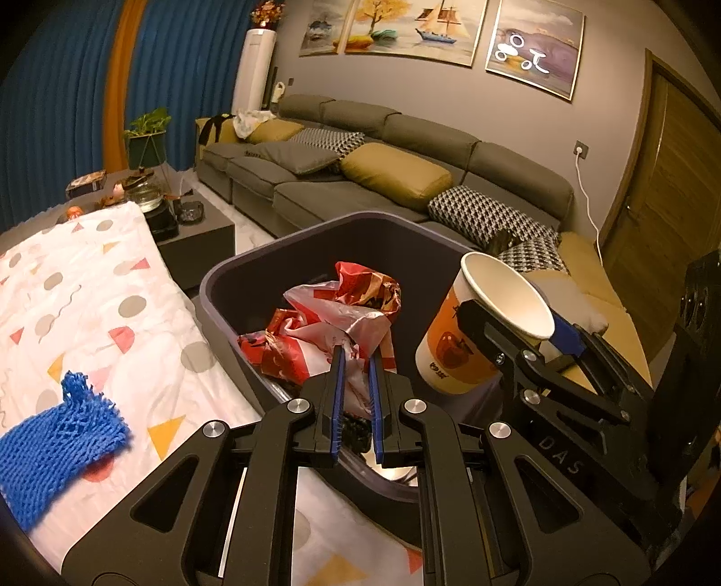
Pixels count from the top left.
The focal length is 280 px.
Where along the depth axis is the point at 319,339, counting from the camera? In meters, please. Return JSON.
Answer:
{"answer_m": 0.120}
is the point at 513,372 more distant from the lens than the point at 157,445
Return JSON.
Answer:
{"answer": false}
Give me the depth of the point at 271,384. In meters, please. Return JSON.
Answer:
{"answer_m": 0.127}
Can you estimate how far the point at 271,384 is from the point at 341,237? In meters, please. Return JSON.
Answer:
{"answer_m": 0.206}
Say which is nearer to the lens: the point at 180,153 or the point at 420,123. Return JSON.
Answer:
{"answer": "point at 420,123"}
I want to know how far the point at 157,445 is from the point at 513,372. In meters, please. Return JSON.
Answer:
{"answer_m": 0.204}
